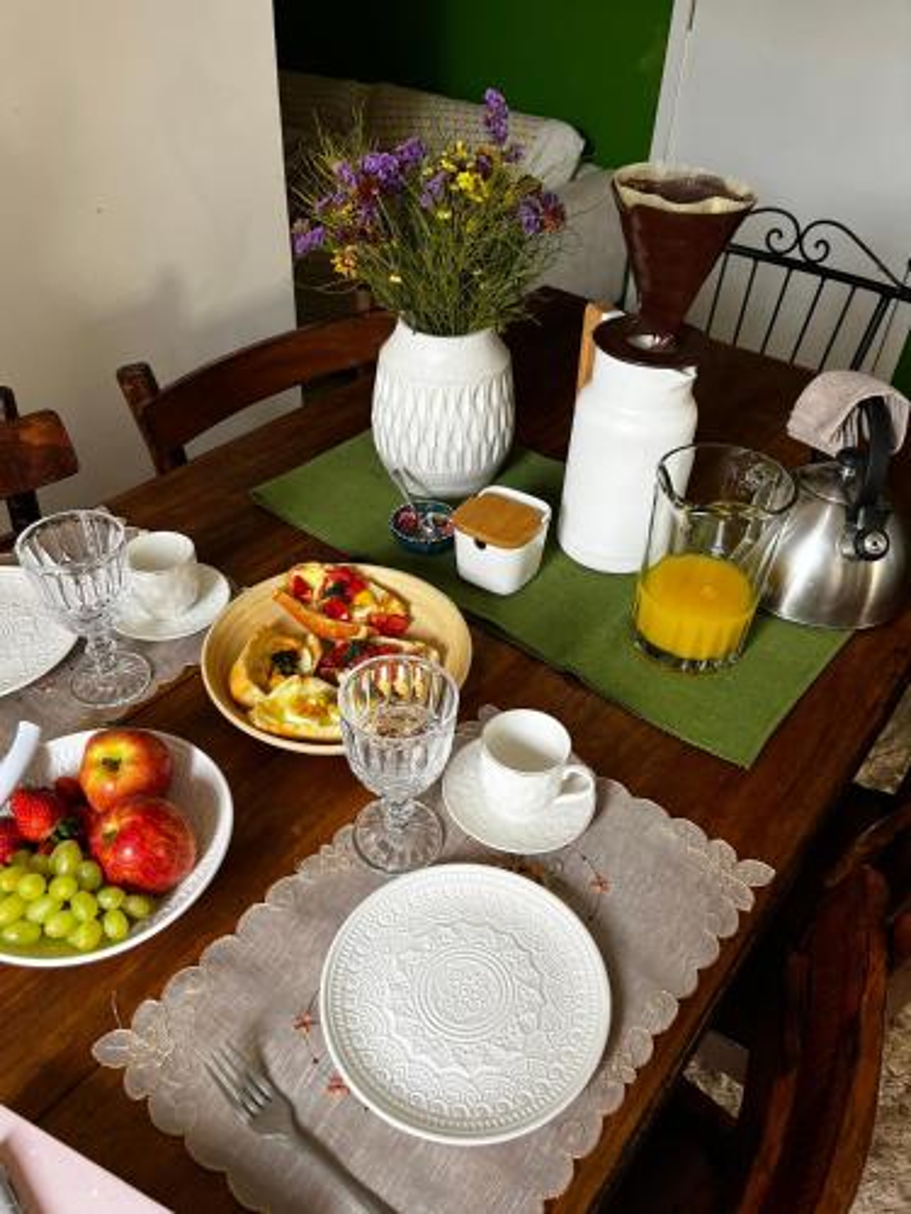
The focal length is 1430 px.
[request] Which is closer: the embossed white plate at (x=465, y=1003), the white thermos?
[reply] embossed white plate
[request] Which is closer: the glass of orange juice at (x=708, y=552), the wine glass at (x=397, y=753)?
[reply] wine glass
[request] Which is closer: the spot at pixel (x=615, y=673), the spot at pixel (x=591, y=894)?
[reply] spot at pixel (x=591, y=894)
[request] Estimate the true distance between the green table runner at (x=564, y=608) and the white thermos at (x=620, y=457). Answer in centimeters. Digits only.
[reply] 15
